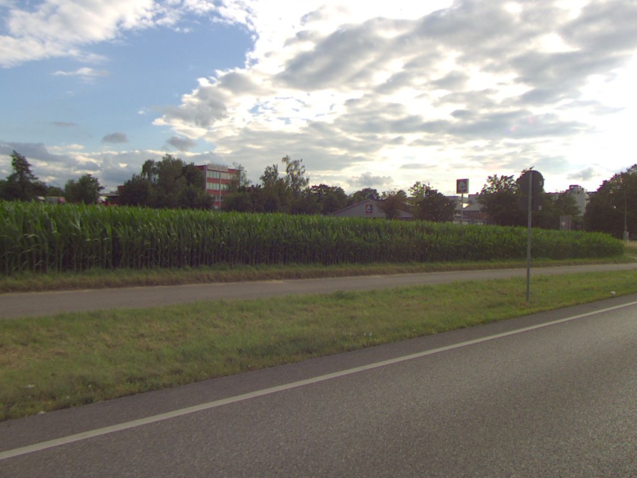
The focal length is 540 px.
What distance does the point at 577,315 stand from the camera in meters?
11.0

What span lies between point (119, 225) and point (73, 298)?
389 centimetres

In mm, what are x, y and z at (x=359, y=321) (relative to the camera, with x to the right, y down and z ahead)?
(711, 1418, 9810)

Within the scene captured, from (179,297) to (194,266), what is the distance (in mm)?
4152

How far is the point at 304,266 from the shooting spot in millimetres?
18269

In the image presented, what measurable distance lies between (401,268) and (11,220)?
1425cm

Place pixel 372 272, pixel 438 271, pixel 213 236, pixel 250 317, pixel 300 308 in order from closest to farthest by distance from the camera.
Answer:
pixel 250 317 → pixel 300 308 → pixel 213 236 → pixel 372 272 → pixel 438 271

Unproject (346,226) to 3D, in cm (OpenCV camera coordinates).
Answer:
(104, -49, 2149)

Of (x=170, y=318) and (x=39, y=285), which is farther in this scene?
(x=39, y=285)

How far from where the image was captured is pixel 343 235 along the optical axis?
20.6 m

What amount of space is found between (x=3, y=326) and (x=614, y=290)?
1552 centimetres

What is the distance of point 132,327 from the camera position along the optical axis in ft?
29.0

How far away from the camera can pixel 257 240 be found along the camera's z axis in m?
17.9

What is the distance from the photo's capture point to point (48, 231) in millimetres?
13742

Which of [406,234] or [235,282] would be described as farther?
[406,234]

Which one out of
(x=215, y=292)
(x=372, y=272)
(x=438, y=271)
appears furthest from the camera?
(x=438, y=271)

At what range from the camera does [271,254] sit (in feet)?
63.7

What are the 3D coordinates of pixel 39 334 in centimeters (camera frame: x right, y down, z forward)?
(-422, 138, 789)

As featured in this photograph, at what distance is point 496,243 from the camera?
1153 inches

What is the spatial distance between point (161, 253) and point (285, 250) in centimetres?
501

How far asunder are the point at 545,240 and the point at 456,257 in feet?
31.8

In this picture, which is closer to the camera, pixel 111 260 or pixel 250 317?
pixel 250 317

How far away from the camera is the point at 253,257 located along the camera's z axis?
18.1 meters
